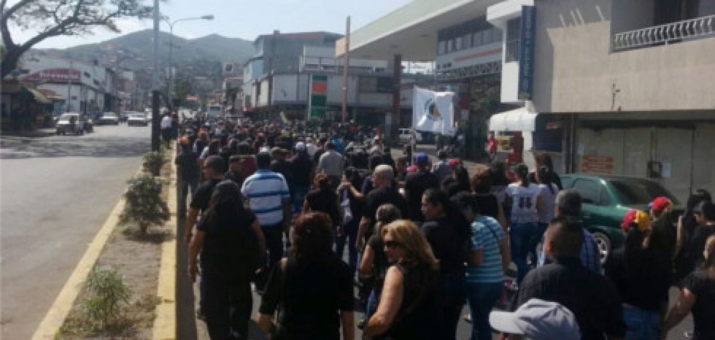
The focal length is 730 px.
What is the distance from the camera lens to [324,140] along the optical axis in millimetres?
16531

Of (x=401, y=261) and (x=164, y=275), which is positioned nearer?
(x=401, y=261)

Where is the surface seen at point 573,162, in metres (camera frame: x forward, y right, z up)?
(21.27, 6.25, 0.22)

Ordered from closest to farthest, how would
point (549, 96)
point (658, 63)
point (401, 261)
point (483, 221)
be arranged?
point (401, 261) < point (483, 221) < point (658, 63) < point (549, 96)

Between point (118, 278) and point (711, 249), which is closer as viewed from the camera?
point (711, 249)

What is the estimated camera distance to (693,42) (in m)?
15.9

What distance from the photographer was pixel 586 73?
19.5 m

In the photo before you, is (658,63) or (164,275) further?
(658,63)

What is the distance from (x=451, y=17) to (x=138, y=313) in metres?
31.8

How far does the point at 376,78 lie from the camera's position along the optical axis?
6288 cm

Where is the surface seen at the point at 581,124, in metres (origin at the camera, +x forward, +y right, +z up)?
(21.09, 6.43, 1.31)

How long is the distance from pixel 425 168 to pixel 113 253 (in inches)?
161

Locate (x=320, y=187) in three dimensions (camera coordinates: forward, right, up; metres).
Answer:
(8.74, -0.44, -0.21)

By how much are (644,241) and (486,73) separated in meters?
30.7

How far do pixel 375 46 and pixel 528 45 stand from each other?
27126 mm

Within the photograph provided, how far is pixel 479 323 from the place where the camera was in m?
5.99

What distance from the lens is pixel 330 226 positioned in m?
4.43

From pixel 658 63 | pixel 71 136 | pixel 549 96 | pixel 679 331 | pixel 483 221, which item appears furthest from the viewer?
pixel 71 136

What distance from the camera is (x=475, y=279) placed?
235 inches

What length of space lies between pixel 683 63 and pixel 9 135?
137 feet

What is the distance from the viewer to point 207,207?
7.43 m

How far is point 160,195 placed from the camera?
11.8 metres

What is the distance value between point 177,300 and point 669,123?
13990 mm
